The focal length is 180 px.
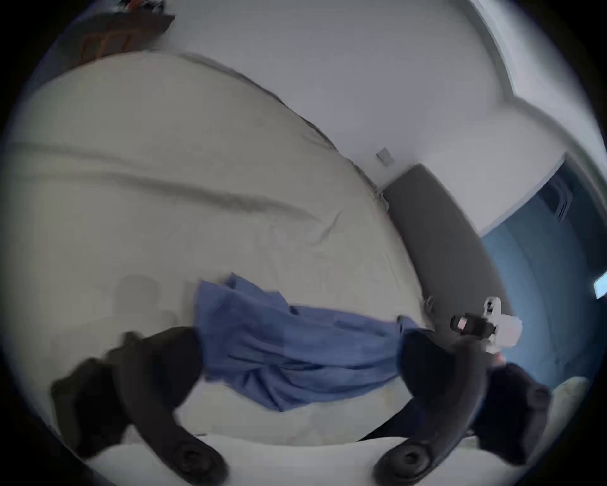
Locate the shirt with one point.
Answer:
[296,345]

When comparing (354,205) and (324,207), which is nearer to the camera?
(324,207)

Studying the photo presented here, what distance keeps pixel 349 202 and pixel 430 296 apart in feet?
2.504

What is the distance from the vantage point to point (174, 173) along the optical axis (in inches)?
7.30

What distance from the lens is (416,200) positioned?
1.152 meters

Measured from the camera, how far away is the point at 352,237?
509 millimetres

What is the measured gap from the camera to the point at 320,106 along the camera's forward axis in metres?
1.015

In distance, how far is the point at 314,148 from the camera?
0.733 metres

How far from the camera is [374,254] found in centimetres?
58.4

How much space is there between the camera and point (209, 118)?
0.978 feet

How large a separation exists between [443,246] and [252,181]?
44.95 inches

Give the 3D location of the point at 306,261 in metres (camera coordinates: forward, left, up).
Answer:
(0.299, -0.004, -0.030)

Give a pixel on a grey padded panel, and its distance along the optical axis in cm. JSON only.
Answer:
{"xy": [440, 239], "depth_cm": 93.1}

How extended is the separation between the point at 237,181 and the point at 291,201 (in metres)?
0.123

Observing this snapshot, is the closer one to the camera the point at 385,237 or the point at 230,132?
the point at 230,132

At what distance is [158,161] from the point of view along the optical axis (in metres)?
0.171

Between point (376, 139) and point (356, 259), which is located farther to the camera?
point (376, 139)

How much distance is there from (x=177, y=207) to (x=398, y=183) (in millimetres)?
1560

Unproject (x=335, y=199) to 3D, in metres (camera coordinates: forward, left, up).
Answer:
(0.571, -0.105, 0.145)
